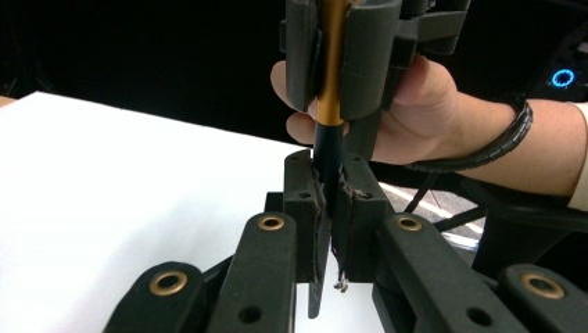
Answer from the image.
Input: How far is the surface at (223,33) away from the gold ferrule at (332,63)? Roughly is fine.
Output: 1083 millimeters
Input: How far is the black handle at (329,149) away from the surface at (359,188)? Roughly is fine.
Output: 16 millimeters
Input: How far is the surface at (578,175) away from the surface at (154,107)? Roughly is fine.
Output: 1274 millimeters
Input: How far is the surface at (347,307) away from the surface at (64,217)? Roughly is fine.
Output: 271 millimeters
Input: how far away is the gold ferrule at (332,63) from the camera in this shot
Roughly is fine.
Output: 71 millimeters
Input: Find the distance between the surface at (359,188) and the camera. Roughly is fine.
Output: 84 millimeters
